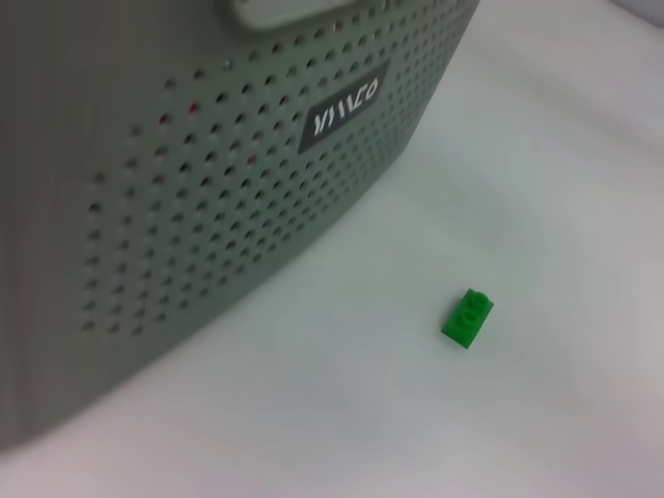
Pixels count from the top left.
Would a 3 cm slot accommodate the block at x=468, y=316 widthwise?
yes
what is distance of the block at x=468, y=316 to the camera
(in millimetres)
319 mm
